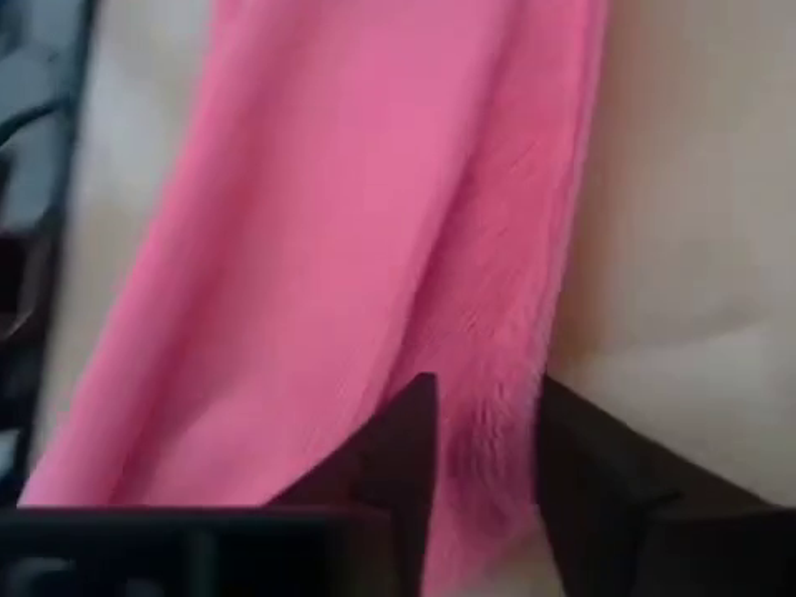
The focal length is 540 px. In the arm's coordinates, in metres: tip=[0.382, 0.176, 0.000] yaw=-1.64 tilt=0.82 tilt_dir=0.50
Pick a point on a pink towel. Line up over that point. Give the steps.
Pink towel: pixel (354, 251)
Spot straight below the gripper: (496, 394)
Offset right in the image ≈ -0.040 m
Offset up in the image ≈ 0.040 m
Image right, in the arm's axes = (cos(yaw), sin(yaw)) = (cos(-1.64), sin(-1.64)) = (-0.069, -0.998)
Image up, in the arm's axes = (-sin(yaw), cos(yaw)) = (0.998, -0.069)
Move = offset right × image right + offset up × image up = -0.040 × (-0.069, -0.998) + 0.040 × (0.998, -0.069) = (0.043, 0.037) m
New position = tip + move = (0.382, 0.176) + (0.043, 0.037) = (0.425, 0.213) m
Distance to move = √(0.043² + 0.037²) = 0.057 m
Already lined up (within 0.02 m)? 0.057 ≥ 0.02, so no
